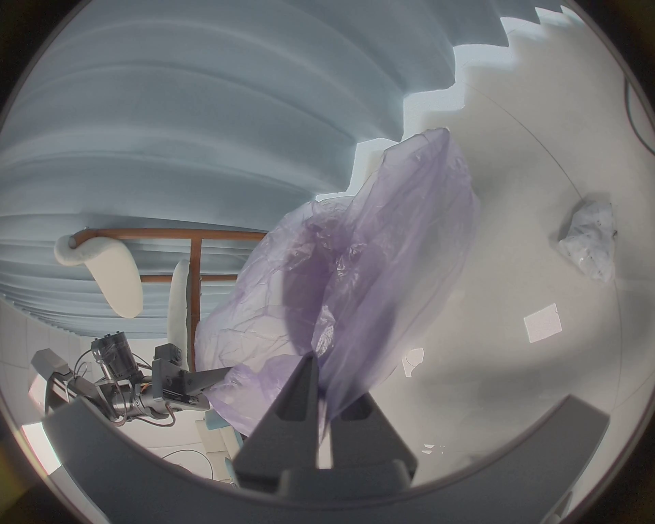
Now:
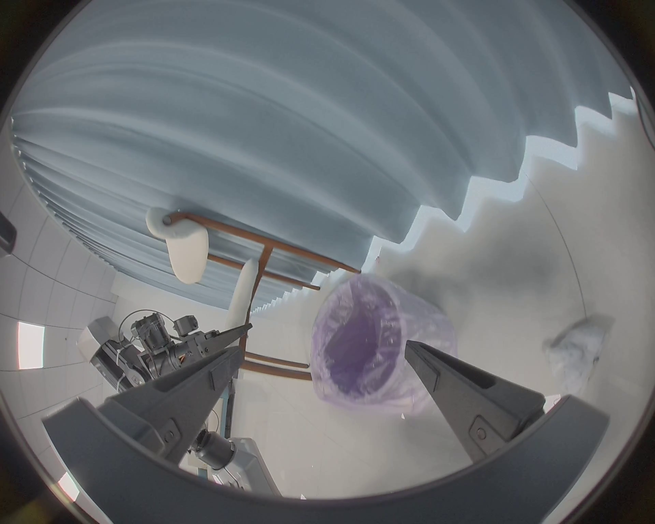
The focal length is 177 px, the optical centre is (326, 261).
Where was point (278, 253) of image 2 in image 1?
[213, 247]
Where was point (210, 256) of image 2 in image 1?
[144, 278]
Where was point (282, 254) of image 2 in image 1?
[219, 247]
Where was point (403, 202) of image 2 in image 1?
[335, 141]
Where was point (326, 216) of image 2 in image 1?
[254, 184]
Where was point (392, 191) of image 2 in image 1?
[319, 130]
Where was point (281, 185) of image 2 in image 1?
[191, 161]
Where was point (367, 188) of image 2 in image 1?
[288, 130]
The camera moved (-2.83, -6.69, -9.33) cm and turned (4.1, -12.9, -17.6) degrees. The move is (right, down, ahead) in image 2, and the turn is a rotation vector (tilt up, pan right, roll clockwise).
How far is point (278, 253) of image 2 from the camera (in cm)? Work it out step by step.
Match in image 1: (213, 247)
Lens distortion: too large to triangulate
Depth by eye ≈ 73.2 cm
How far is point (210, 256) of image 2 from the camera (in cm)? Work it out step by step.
Match in image 1: (144, 278)
Lens distortion: too large to triangulate
Depth by eye ≈ 70.7 cm
